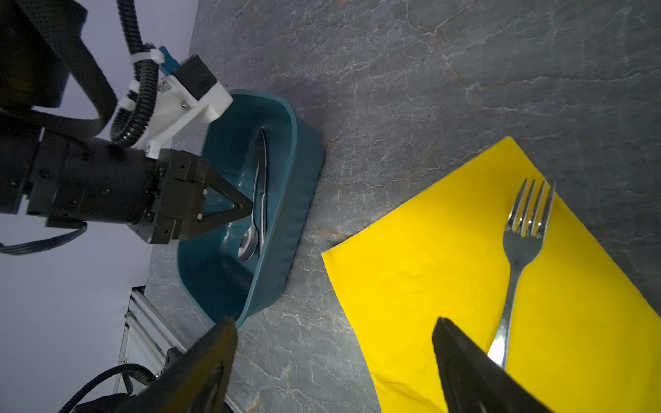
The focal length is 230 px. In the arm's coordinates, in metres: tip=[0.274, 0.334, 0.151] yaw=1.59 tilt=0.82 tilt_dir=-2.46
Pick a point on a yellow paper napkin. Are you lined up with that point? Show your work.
Yellow paper napkin: at (465, 272)
Going straight down, the gripper lands at: (416, 278)
Gap right in the image ≈ 0.038 m
Gap up in the image ≈ 0.007 m
Image right, in the arm's axes = (cos(yaw), sin(yaw)) = (cos(1.59), sin(1.59)) = (-0.019, 1.000)
Image up, in the arm's axes = (-sin(yaw), cos(yaw)) = (-1.000, -0.019)
Move = gap right × image right + gap up × image up = 0.038 × (-0.019, 1.000) + 0.007 × (-1.000, -0.019) = (-0.008, 0.038) m
Goal = tip + move = (0.274, 0.334) + (-0.008, 0.038) = (0.266, 0.372) m
Length of the move = √((-0.008)² + 0.038²) = 0.039 m
Lined up (within 0.02 m)? 0.039 ≥ 0.02, so no
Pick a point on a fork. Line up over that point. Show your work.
Fork: at (522, 243)
Going straight down, the gripper lands at: (416, 278)
Gap right in the image ≈ 0.077 m
Gap up in the image ≈ 0.030 m
Image right, in the arm's axes = (cos(yaw), sin(yaw)) = (cos(1.59), sin(1.59)) = (-0.019, 1.000)
Image up, in the arm's axes = (-sin(yaw), cos(yaw)) = (-1.000, -0.019)
Move = gap right × image right + gap up × image up = 0.077 × (-0.019, 1.000) + 0.030 × (-1.000, -0.019) = (-0.031, 0.076) m
Goal = tip + move = (0.274, 0.334) + (-0.031, 0.076) = (0.243, 0.410) m
Length of the move = √((-0.031)² + 0.076²) = 0.082 m
Lined up before the move (within 0.02 m)? 0.082 ≥ 0.02, so no
